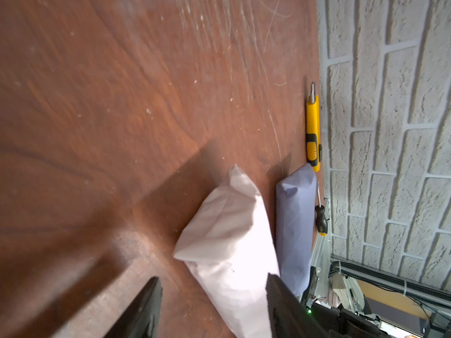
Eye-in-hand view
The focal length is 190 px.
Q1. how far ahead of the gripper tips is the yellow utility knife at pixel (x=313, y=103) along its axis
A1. Around 26.3 cm to go.

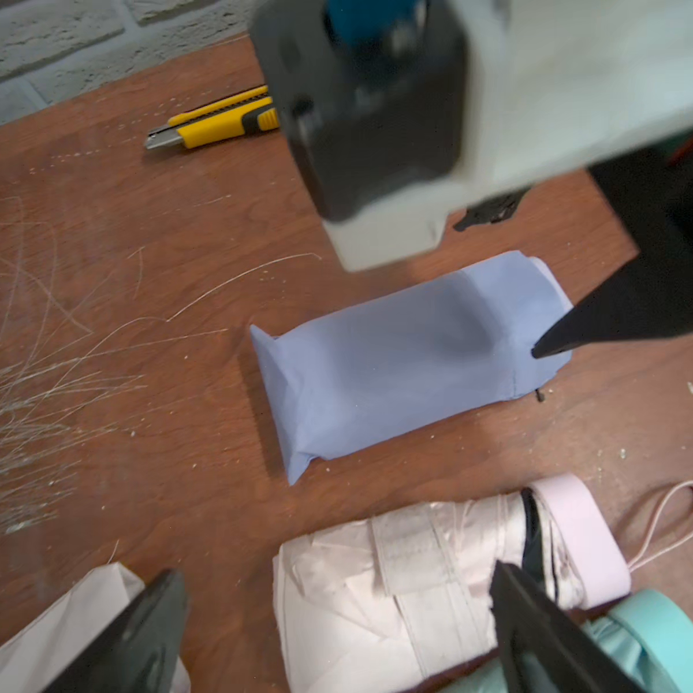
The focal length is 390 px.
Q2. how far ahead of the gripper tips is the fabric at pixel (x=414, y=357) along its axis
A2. Around 12.4 cm to go.

